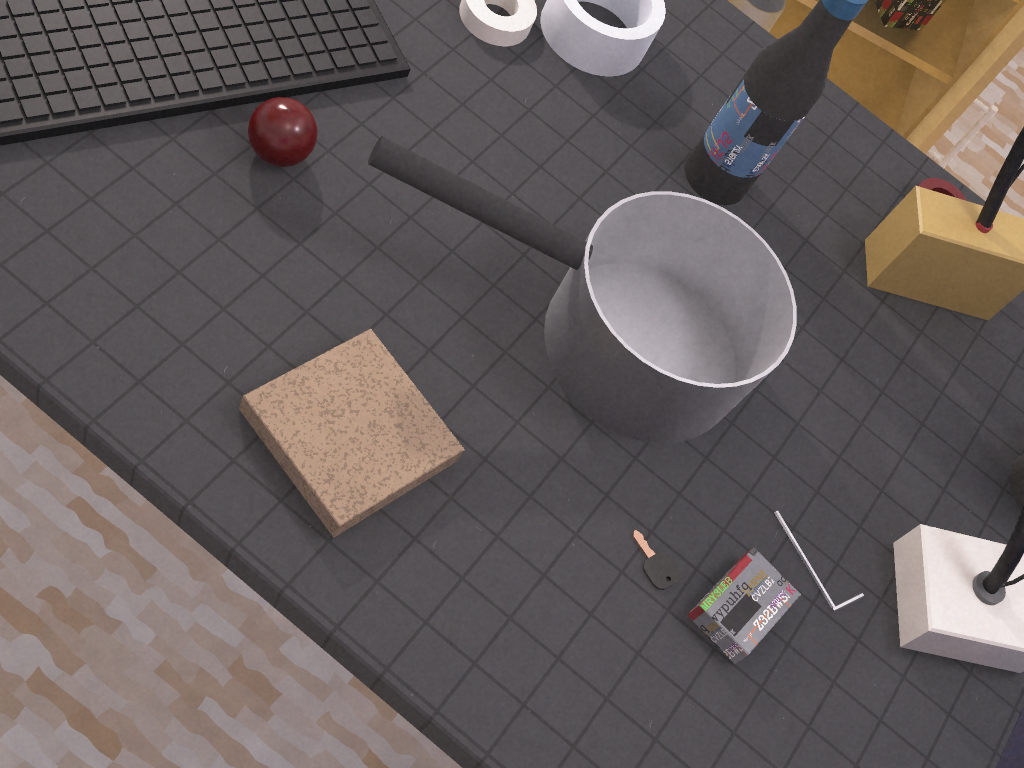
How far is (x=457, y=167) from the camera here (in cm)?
109.3

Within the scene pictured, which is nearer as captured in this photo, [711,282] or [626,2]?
[711,282]

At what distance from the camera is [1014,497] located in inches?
43.63

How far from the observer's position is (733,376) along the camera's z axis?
107.3 centimetres

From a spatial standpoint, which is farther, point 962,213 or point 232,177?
point 962,213

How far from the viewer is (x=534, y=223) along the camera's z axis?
95.6 cm

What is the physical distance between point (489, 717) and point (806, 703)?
9.37 inches

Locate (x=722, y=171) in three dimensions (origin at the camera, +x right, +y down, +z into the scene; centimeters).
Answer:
(17.8, -17.9, 113.2)

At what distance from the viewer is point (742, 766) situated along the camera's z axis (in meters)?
0.916

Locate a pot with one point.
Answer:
[651,294]

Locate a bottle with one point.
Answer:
[768,105]

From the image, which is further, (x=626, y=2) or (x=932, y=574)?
(x=626, y=2)

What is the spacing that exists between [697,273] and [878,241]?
7.56 inches

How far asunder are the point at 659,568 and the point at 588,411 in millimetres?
131

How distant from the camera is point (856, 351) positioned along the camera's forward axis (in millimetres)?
1133

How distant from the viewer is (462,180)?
3.082ft

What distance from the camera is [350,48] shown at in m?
1.101

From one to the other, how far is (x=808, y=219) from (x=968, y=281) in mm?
147

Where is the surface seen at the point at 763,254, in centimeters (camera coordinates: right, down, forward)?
(19.3, -10.0, 103.1)
